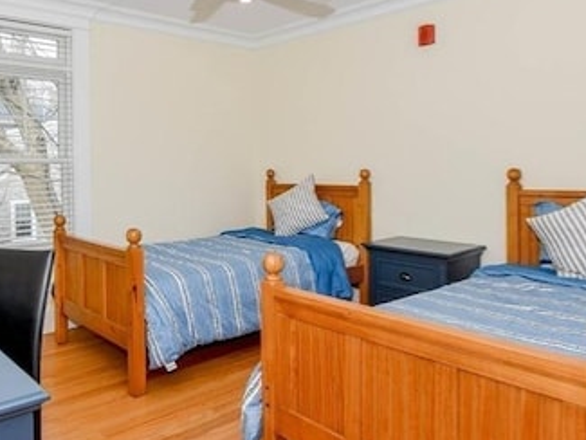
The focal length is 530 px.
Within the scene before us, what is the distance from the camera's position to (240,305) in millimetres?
3185

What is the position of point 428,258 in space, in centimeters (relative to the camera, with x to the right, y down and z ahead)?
(77, 21, 325)

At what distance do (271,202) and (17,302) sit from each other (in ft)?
9.44

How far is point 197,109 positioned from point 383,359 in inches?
128

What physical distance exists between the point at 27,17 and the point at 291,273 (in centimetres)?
249

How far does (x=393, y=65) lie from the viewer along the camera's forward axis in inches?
152

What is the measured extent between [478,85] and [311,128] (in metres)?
1.43

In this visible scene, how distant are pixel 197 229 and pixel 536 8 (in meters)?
2.94

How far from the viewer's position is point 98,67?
376 cm

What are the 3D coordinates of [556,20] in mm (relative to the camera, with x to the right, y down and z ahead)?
(1484, -1148, 3133)

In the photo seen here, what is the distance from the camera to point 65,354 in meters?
3.32

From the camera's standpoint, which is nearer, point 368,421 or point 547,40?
point 368,421

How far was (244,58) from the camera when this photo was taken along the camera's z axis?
15.7 ft

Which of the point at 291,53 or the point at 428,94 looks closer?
the point at 428,94

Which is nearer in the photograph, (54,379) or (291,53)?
(54,379)

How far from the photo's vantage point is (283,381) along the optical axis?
2.00m

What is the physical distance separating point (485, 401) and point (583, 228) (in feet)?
5.57

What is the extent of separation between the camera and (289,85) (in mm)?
4598

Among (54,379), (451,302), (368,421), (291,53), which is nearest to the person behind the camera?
(368,421)

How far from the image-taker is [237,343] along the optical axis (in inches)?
144

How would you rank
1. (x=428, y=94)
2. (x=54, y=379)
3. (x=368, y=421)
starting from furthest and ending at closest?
(x=428, y=94)
(x=54, y=379)
(x=368, y=421)

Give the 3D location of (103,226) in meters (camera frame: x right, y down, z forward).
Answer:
(-1.45, 0.05, 3.92)

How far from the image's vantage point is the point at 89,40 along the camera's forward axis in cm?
369
